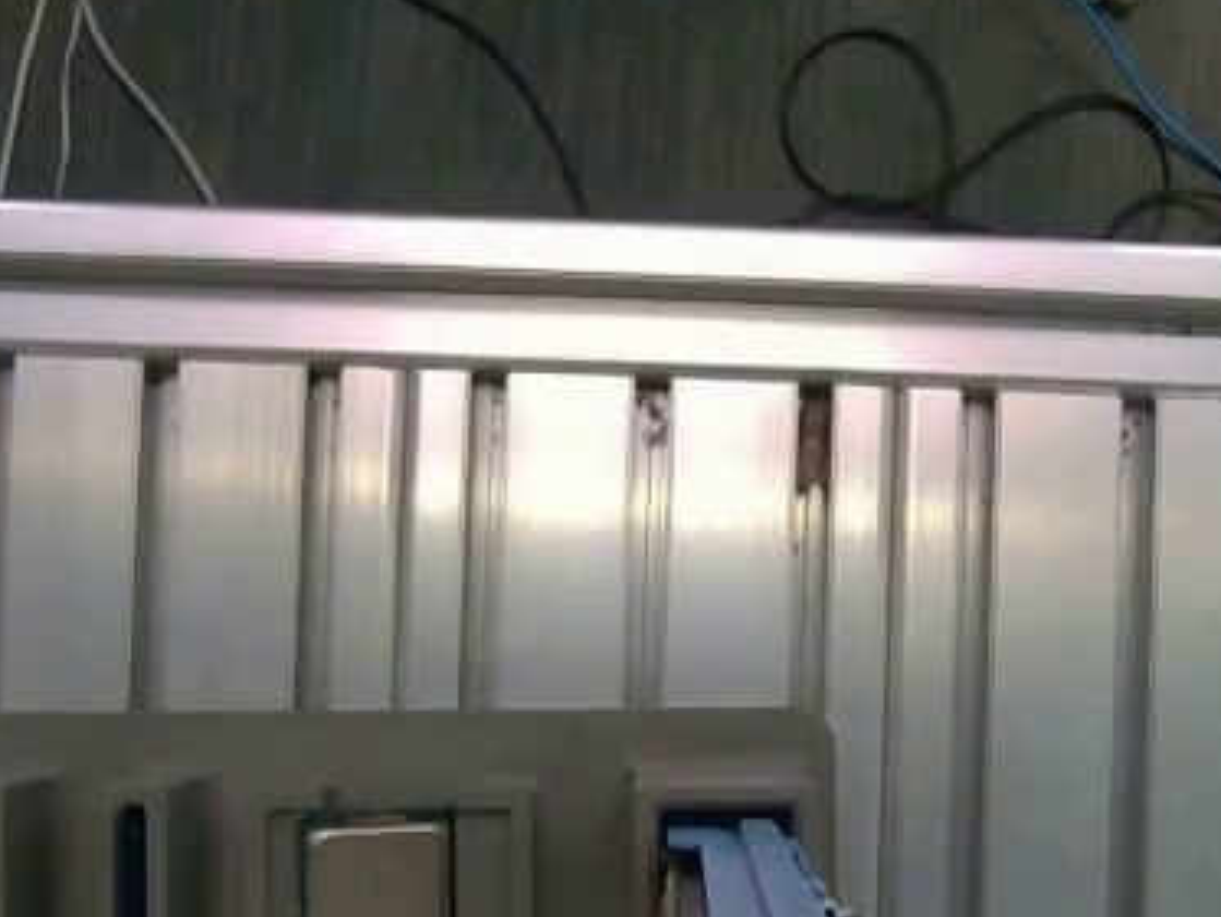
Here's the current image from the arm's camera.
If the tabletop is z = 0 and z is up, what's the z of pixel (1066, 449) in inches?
0.0 inches
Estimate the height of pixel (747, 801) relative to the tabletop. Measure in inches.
1.7 inches
